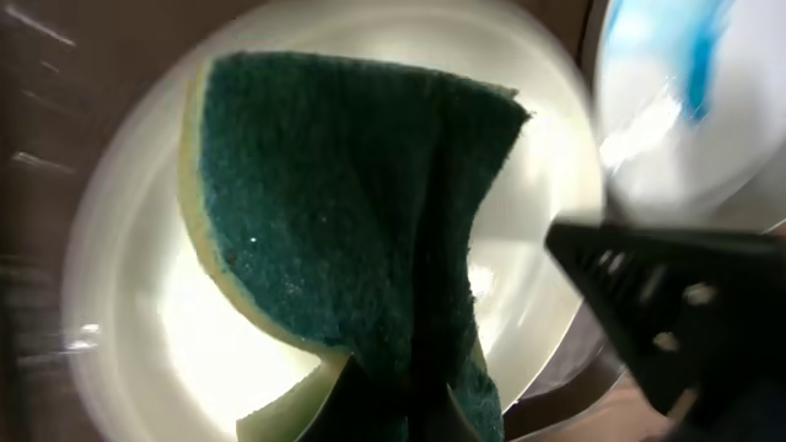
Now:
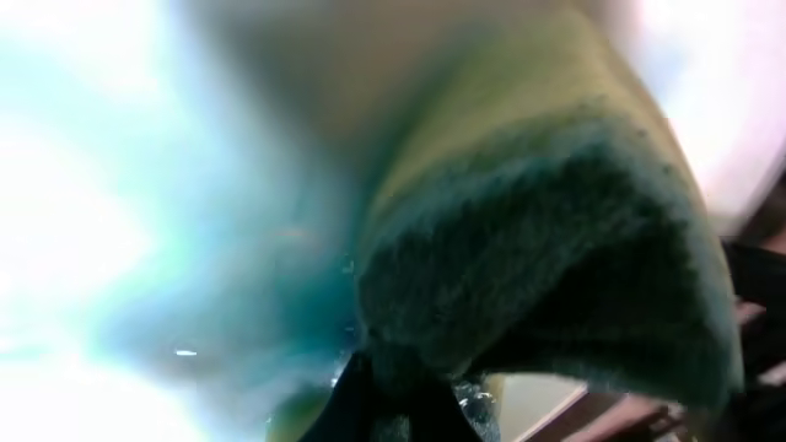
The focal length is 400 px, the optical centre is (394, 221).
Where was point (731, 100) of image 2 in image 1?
[600, 129]
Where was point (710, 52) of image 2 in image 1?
[571, 104]
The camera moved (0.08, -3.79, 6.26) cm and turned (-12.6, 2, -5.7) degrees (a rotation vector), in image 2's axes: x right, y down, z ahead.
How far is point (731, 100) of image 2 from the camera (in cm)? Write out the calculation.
In image 1: (600, 129)
Lens distortion: small
Without the rotation = (600, 129) rotated by (12.6, -2, 5.7) degrees = (610, 55)
Parallax in x = 610 - 731 = -121 px
Pixels from centre = 610 - 394 = 216 px
Depth = (focal length * move right - pixels from centre * move ahead) / parallax = (400 * 0.08 - 216 * 6.26) / (-121) = (32 - 1352.16) / (-121) = -1320.16 / (-121) = 10.9 cm
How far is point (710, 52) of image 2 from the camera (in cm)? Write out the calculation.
In image 1: (571, 104)
Lens distortion: small
Without the rotation = (571, 104) rotated by (12.6, -2, 5.7) degrees = (585, 23)
Parallax in x = 585 - 710 = -125 px
Pixels from centre = 585 - 394 = 191 px
Depth = (focal length * move right - pixels from centre * move ahead) / parallax = (400 * 0.08 - 191 * 6.26) / (-125) = (32 - 1195.66) / (-125) = -1163.66 / (-125) = 9.3 cm
